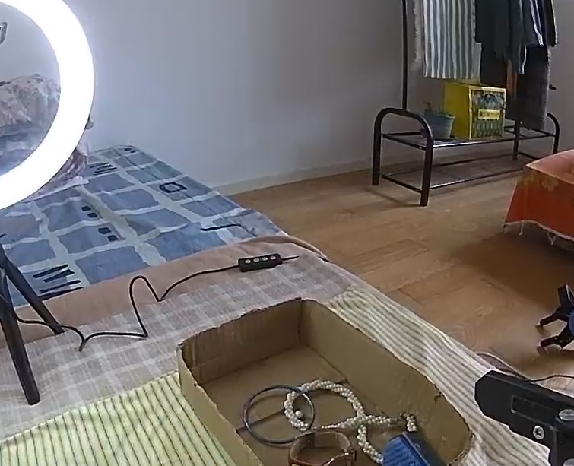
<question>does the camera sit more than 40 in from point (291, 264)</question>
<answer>Nope</answer>
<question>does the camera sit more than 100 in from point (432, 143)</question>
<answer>Nope</answer>
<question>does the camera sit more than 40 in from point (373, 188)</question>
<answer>Yep</answer>
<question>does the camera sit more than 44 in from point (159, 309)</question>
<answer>Nope</answer>
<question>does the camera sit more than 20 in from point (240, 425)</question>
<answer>Nope</answer>
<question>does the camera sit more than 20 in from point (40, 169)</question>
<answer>Nope</answer>
